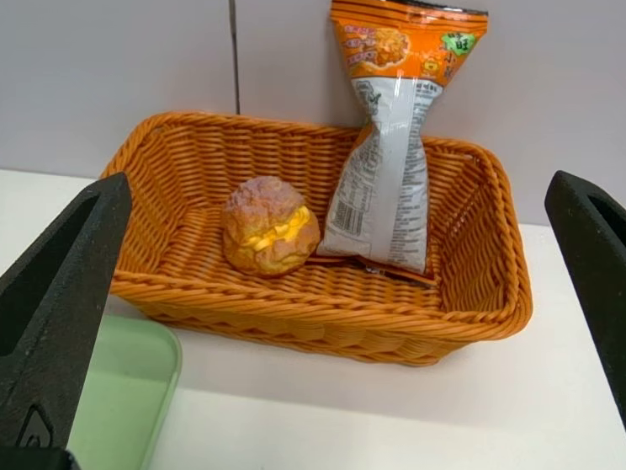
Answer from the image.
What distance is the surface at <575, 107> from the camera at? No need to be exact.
That's 43 centimetres.

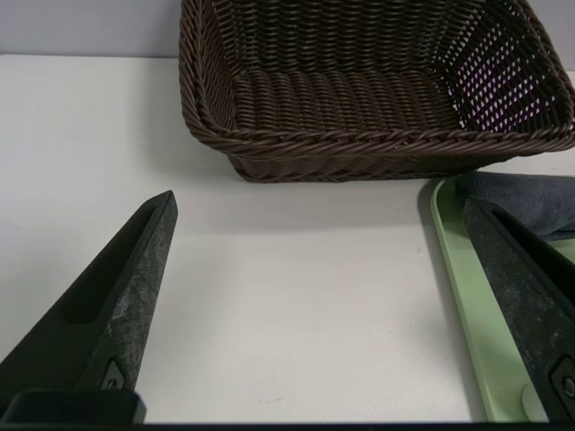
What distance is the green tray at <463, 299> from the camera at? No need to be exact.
That's 30 centimetres.

